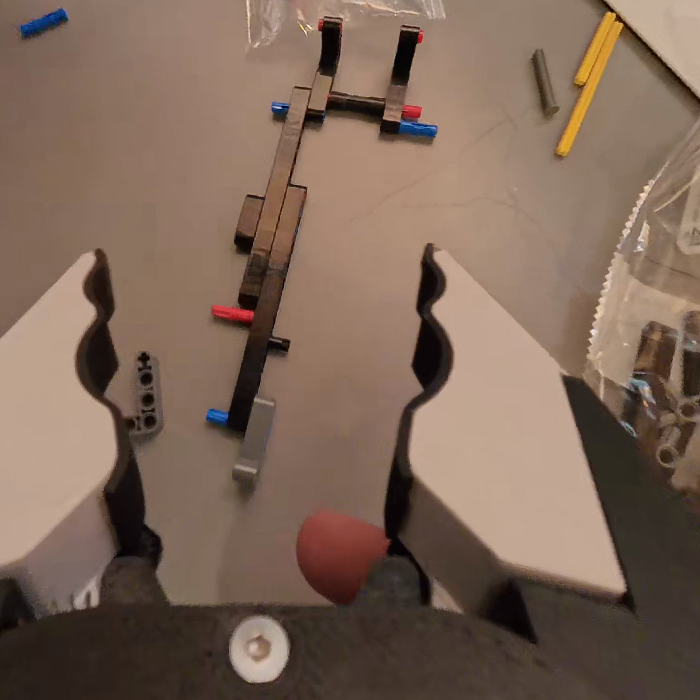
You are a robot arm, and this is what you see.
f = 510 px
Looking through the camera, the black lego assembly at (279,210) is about 20.4 centimeters away.
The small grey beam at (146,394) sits 18.6 centimeters from the camera.
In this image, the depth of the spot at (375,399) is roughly 19.9 centimeters.
